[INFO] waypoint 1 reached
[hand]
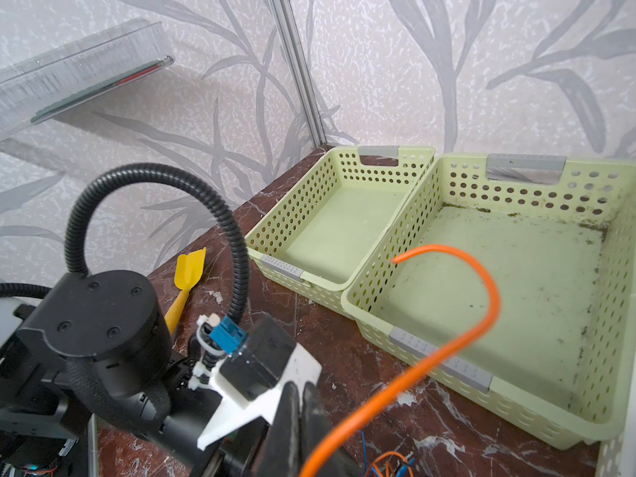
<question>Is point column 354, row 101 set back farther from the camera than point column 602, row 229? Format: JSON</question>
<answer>{"answer": true}</answer>
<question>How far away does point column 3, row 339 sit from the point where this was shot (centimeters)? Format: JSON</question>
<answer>{"answer_cm": 16.5}</answer>
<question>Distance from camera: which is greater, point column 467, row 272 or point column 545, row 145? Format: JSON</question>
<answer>{"answer": "point column 545, row 145"}</answer>
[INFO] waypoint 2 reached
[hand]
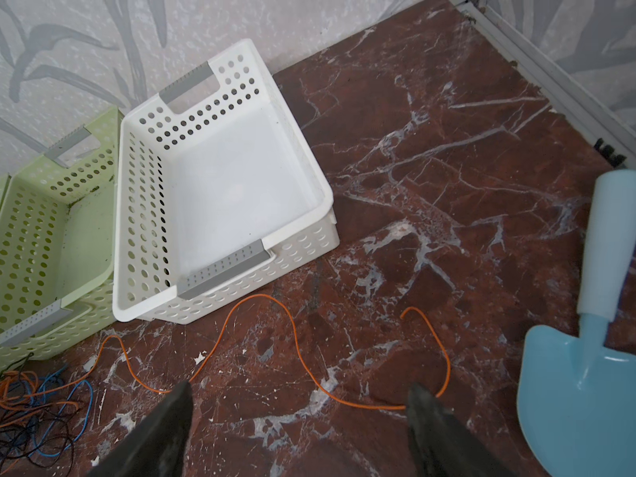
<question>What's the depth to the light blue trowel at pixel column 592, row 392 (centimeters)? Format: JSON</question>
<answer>{"answer_cm": 18.3}</answer>
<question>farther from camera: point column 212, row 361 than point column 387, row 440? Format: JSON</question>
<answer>{"answer": true}</answer>
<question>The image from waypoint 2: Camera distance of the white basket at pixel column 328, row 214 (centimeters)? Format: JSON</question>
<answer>{"answer_cm": 22.3}</answer>
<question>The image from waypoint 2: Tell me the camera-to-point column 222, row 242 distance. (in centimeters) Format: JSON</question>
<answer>{"answer_cm": 32.1}</answer>
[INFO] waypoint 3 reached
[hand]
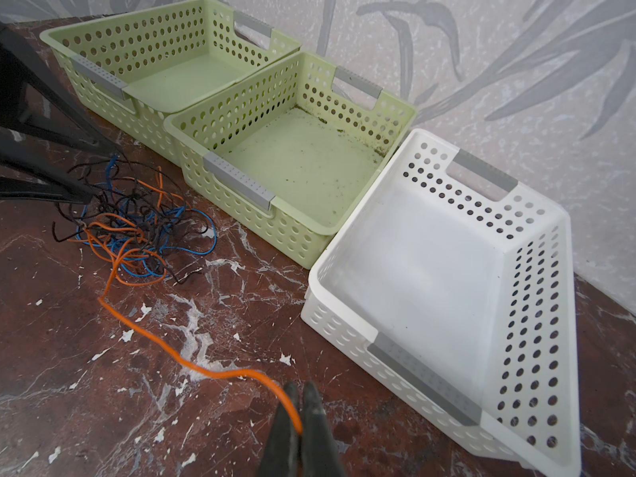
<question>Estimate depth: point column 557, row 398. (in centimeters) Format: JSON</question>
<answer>{"answer_cm": 21.9}</answer>
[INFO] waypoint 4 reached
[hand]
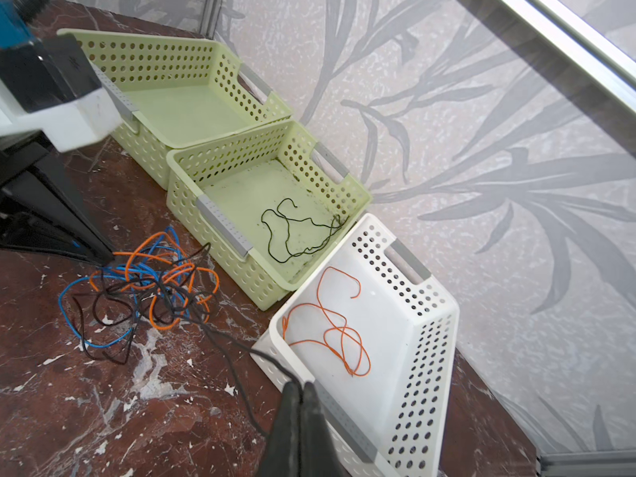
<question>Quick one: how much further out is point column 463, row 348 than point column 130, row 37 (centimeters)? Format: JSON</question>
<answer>{"answer_cm": 19.8}</answer>
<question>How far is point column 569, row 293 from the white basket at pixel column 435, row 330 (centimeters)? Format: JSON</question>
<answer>{"answer_cm": 21.7}</answer>
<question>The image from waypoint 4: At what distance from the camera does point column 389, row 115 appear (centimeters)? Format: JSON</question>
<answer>{"answer_cm": 53.6}</answer>
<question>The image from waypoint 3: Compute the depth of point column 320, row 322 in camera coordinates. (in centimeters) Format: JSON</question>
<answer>{"answer_cm": 24.9}</answer>
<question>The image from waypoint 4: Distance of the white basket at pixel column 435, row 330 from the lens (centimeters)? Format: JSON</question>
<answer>{"answer_cm": 44.8}</answer>
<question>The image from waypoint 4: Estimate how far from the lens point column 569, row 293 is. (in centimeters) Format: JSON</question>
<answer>{"answer_cm": 45.8}</answer>
